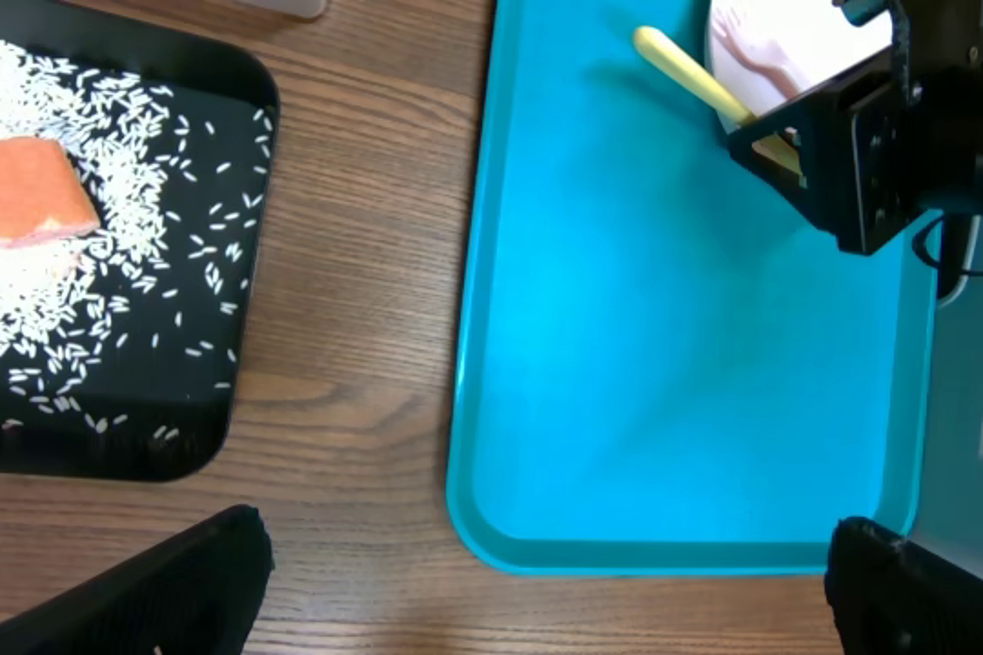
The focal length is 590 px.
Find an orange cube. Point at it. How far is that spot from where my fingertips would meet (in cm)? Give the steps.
Where the fingertips would meet: at (544, 538), depth ≈ 9.5 cm
Orange cube: at (30, 190), depth ≈ 24.1 cm
Ahead = object depth - fingertip depth = 24.1 - 9.5 = 14.6 cm
Right of the fingertips ≈ -21.3 cm
Down from the fingertips ≈ -9.1 cm
Straight-line distance = sqrt(ahead^2 + right^2 + down^2) = sqrt(14.6^2 + (-21.3)^2 + (-9.1)^2) = 27.4 cm
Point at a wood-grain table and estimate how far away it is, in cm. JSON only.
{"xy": [368, 273], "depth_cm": 30.1}
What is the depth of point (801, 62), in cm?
36.5
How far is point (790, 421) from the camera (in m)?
0.37
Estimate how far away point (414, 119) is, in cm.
30.7
